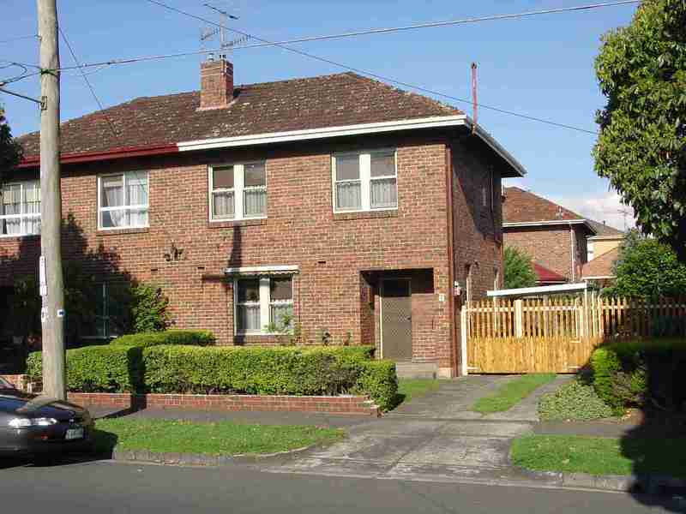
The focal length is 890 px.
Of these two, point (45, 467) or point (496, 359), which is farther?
point (496, 359)

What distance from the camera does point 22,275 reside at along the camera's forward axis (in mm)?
24797

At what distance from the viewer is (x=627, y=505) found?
9367 mm

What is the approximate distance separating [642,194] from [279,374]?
7834 millimetres

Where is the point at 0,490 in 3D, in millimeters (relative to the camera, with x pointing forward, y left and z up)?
(10219, 3930, -2681)

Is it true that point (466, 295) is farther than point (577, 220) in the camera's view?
No

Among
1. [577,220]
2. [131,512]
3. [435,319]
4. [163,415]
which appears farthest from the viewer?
[577,220]

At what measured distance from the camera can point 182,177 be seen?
23250 mm

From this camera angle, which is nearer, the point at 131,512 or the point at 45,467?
the point at 131,512

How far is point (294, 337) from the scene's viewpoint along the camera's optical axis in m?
21.8

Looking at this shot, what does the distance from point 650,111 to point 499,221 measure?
1596 centimetres

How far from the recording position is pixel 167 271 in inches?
917

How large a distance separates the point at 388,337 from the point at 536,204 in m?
23.0

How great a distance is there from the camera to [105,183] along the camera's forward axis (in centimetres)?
2427

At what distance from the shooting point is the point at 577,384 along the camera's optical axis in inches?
642

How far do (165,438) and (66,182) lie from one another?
13.1 m

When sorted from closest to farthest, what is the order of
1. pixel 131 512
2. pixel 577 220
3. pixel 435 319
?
pixel 131 512
pixel 435 319
pixel 577 220

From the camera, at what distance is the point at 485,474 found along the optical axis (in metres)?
11.2

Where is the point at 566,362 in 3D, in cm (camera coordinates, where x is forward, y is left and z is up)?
(2108, -529, -251)

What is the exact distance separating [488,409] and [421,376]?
16.7 ft

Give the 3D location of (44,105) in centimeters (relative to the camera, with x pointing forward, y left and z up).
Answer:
(1433, 481, 243)

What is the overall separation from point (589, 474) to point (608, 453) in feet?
3.43

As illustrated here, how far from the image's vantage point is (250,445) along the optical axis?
12703 mm
